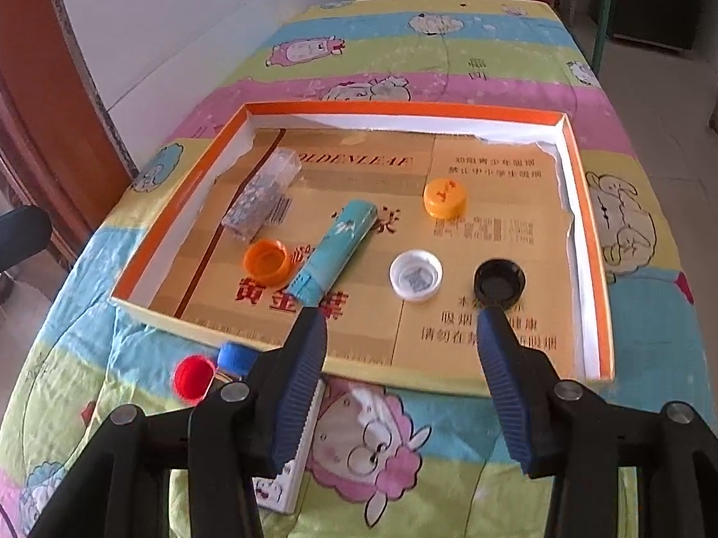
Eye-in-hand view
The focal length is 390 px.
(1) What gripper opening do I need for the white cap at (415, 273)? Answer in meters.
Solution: 0.032 meters
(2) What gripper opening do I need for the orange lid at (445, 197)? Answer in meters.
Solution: 0.030 meters
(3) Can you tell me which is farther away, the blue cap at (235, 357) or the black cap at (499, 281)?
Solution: The black cap
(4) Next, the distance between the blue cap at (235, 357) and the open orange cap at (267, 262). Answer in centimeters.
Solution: 8.0 centimeters
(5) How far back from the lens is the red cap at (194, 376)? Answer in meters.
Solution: 0.193 meters
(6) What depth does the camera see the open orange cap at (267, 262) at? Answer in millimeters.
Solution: 249 millimeters
